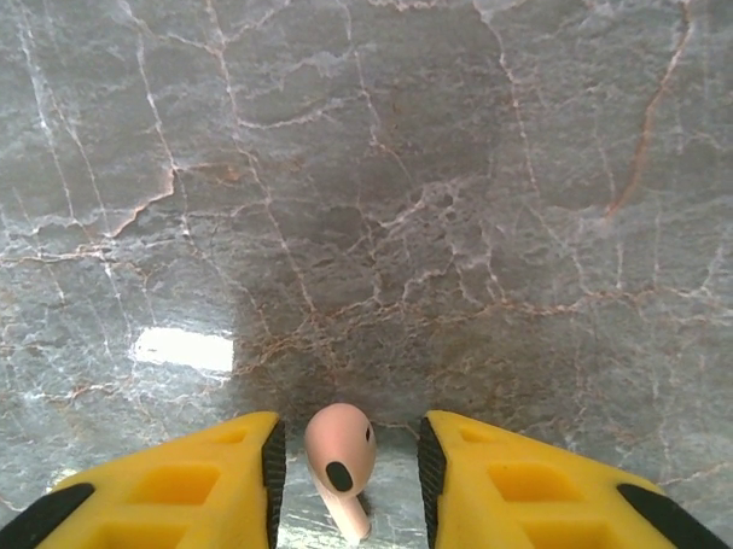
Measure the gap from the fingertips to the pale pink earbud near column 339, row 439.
0.3 inches

